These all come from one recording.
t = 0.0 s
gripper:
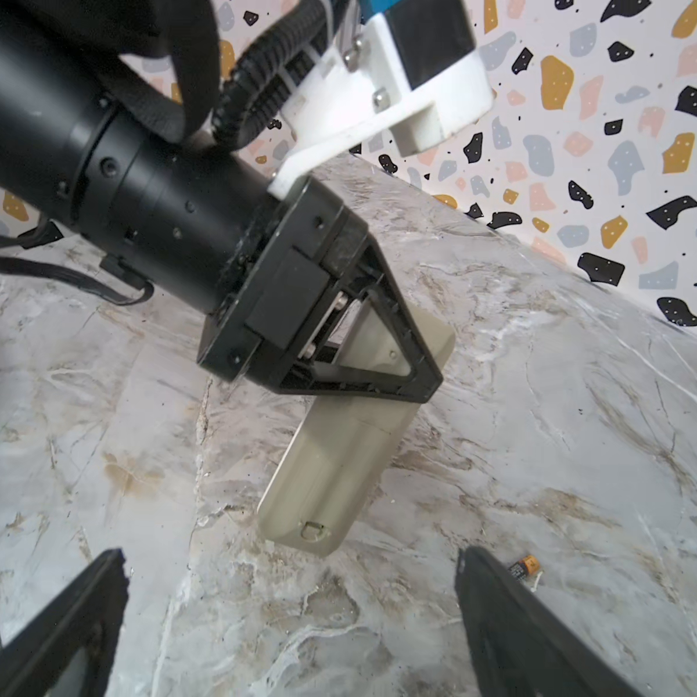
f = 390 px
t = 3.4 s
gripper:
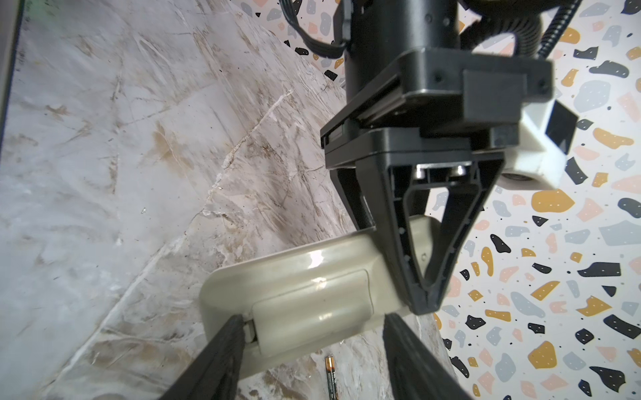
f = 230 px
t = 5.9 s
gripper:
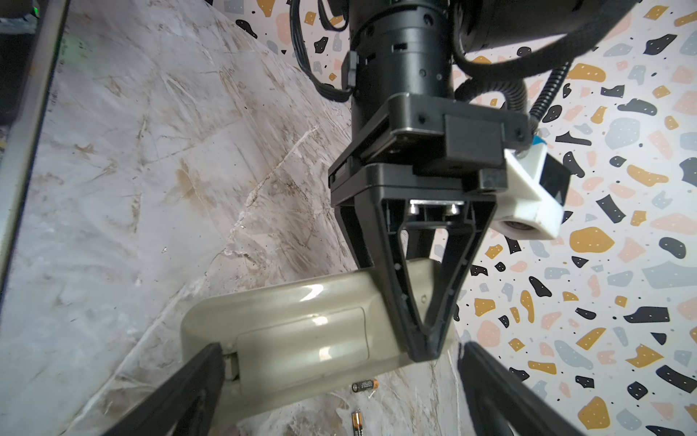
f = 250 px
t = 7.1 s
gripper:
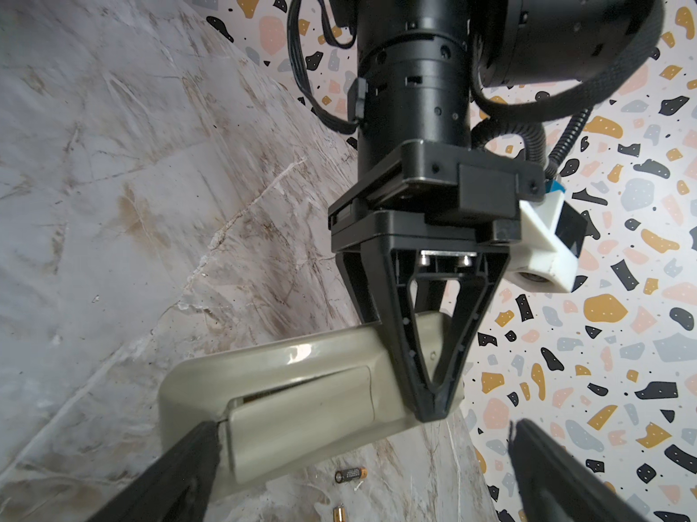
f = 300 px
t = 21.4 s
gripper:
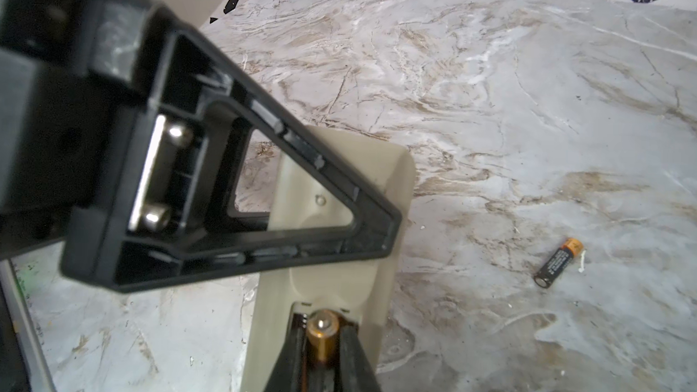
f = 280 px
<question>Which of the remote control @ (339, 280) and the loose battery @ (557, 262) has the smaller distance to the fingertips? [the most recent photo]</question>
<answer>remote control</answer>
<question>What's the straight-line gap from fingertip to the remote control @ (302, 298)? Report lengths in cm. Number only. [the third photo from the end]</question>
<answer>2.7</answer>
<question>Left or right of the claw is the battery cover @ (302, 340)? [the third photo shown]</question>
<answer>left</answer>
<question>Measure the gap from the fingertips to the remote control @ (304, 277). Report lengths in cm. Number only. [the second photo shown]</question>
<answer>1.9</answer>
